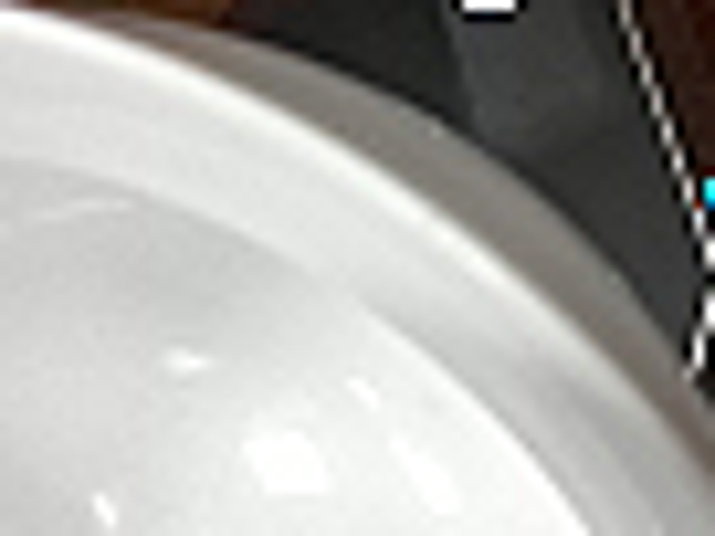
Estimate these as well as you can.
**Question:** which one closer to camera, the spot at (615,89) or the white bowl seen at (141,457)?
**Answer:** The white bowl seen at (141,457)

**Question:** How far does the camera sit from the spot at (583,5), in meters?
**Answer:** 0.557 m

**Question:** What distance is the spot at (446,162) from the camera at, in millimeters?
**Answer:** 115 mm

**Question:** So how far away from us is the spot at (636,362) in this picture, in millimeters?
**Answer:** 110 mm

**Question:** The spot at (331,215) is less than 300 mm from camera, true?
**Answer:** Yes

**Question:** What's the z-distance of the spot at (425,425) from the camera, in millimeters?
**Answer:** 153 mm

